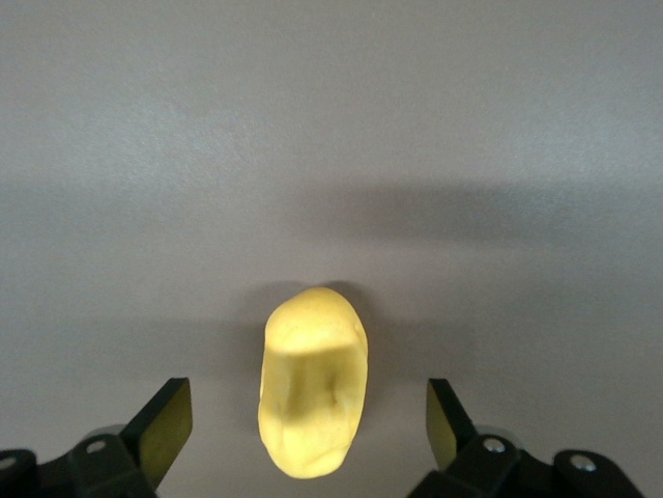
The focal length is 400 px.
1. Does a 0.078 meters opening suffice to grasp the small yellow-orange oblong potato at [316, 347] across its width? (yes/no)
Yes.
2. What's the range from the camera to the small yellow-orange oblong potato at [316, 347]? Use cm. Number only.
16.9
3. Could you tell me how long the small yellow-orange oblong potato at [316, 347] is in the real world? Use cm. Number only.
8.4
